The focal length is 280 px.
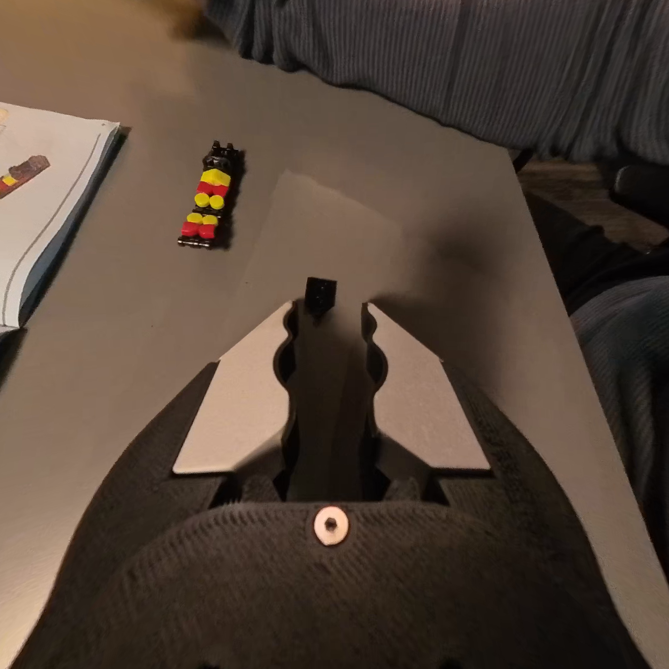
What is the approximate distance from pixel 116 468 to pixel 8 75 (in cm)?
27.8

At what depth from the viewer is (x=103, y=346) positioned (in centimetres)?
13.7

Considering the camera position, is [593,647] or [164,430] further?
[164,430]

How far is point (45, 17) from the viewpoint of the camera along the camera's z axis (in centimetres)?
20.0

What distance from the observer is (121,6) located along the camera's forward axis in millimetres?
214

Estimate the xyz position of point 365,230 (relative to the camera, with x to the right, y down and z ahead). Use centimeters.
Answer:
(2.0, -6.6, 17.9)

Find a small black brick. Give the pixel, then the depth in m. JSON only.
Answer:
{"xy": [320, 295], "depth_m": 0.157}

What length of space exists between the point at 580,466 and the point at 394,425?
5.70 inches

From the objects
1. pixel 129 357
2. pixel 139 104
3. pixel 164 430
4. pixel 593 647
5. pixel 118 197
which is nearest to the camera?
pixel 593 647

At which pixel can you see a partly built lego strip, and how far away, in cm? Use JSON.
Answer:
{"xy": [212, 197], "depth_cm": 16.0}

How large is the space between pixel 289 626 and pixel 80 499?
12.9 cm

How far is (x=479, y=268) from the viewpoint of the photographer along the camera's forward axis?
181 millimetres

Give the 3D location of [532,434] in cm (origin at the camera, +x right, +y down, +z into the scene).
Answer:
(10.7, 5.4, 15.1)

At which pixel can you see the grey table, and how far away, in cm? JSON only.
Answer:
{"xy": [362, 163], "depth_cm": 19.6}

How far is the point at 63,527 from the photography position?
113 millimetres

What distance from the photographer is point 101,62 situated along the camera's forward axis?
0.194 m

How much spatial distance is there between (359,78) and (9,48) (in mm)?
235

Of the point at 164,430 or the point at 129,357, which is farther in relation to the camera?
the point at 129,357

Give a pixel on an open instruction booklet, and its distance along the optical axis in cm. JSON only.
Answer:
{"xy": [47, 202], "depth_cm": 15.1}

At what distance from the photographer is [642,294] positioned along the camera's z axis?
0.884ft

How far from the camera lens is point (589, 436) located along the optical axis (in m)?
0.155
